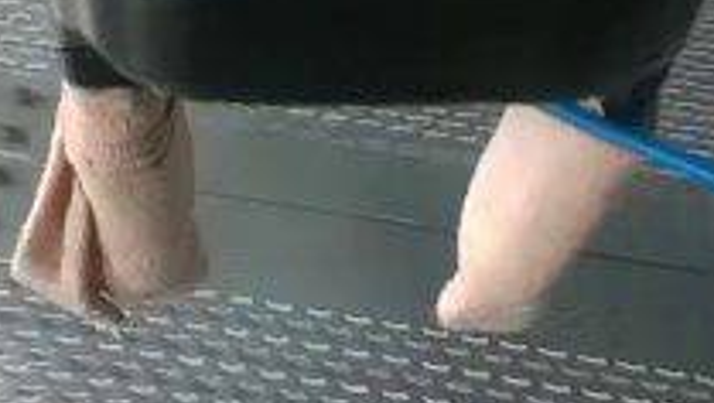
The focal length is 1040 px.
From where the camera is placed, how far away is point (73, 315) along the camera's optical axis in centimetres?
50.2

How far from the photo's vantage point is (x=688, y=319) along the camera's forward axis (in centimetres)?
56.6

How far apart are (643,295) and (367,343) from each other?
0.516 ft

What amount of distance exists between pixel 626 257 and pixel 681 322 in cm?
4.5

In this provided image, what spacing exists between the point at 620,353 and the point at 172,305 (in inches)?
9.03

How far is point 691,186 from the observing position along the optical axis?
630mm

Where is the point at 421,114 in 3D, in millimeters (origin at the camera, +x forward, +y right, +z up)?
(629, 39, 52)

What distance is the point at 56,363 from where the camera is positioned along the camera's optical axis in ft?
1.588

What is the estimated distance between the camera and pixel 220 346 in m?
0.505

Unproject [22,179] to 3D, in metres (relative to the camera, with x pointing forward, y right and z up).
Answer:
(0.547, -0.180, 0.012)

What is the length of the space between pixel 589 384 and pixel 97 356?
0.797 feet

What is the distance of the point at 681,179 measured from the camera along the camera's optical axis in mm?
632

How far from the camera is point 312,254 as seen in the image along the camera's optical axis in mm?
549

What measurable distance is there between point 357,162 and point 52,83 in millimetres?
184

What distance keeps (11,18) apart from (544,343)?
1.203ft

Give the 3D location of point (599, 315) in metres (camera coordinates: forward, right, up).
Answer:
(0.557, 0.126, -0.060)

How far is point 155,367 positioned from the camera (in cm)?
49.2

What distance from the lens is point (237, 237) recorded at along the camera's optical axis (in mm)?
548
